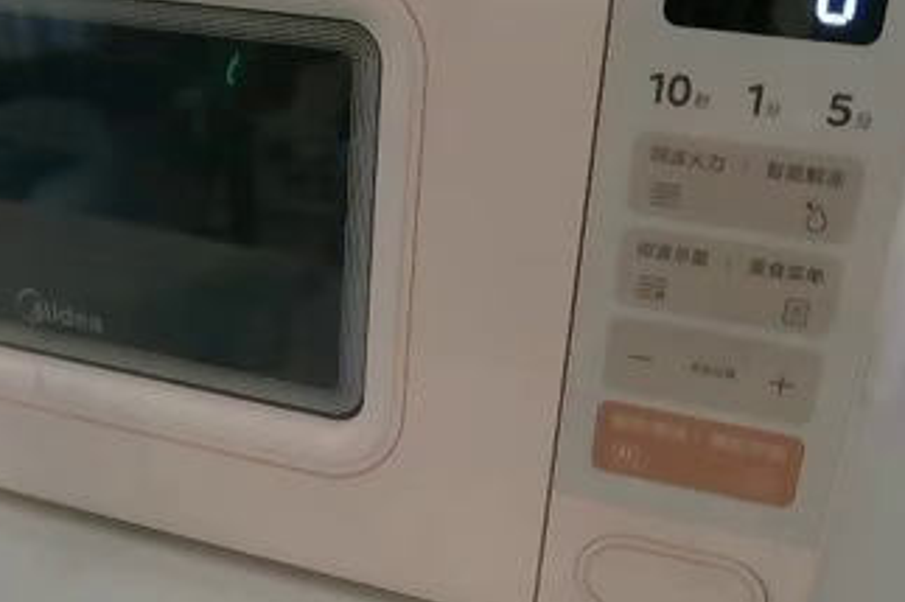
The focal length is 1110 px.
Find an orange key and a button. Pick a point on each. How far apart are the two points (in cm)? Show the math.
Orange key: at (699, 455), depth ≈ 31.7 cm
Button: at (673, 586), depth ≈ 33.4 cm
Offset in the image plane ≈ 4.2 cm
Depth offset = 33.4 - 31.7 = 1.7 cm
Distance = √(offset in the image plane² + depth offset²) = √(4.2² + 1.7²) = 4.5 cm
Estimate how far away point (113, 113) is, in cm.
34.6
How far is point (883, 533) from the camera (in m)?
0.457
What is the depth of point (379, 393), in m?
0.346
